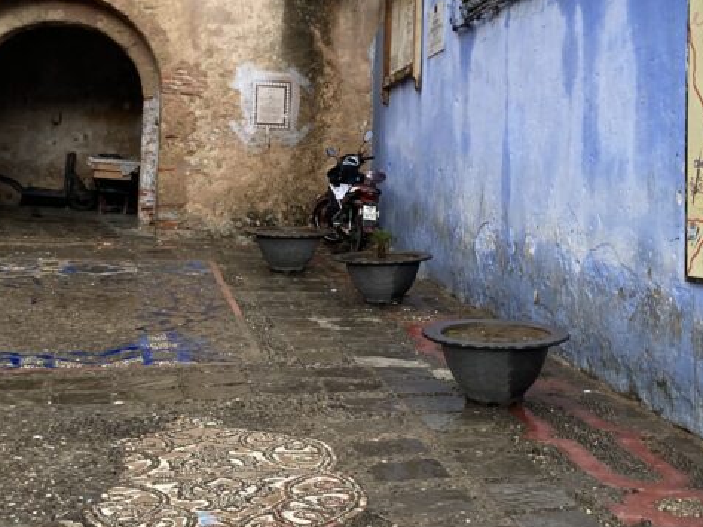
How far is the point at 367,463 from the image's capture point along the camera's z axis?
13.6 feet

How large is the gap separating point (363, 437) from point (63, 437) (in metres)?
1.31

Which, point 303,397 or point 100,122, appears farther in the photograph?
point 100,122

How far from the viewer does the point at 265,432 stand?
4647 millimetres

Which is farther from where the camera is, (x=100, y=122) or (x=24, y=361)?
(x=100, y=122)

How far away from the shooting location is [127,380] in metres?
5.69

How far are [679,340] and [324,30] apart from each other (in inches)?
344

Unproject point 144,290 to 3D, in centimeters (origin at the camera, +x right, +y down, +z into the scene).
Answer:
(-174, 20, 875)

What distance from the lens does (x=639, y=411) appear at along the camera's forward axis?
492 cm

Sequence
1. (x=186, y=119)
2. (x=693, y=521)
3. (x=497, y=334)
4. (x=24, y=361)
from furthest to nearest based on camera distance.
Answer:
(x=186, y=119) → (x=24, y=361) → (x=497, y=334) → (x=693, y=521)

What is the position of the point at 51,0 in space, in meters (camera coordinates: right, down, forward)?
(-3.69, -3.28, 12.42)

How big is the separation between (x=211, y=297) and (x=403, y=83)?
3.71 metres

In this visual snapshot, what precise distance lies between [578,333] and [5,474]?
323cm

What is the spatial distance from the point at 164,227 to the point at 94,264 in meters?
2.27

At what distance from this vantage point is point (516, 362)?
474 cm

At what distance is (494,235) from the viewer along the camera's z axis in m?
7.56

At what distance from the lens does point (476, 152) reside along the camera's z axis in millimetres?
8083

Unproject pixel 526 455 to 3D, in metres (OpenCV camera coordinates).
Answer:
(0.76, 0.82, 4.26)

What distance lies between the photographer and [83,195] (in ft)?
56.8

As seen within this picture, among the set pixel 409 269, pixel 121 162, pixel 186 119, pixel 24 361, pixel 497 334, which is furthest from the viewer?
pixel 121 162

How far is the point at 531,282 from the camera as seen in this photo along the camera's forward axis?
6.72 metres

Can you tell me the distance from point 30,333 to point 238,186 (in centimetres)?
578

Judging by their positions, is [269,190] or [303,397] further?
[269,190]
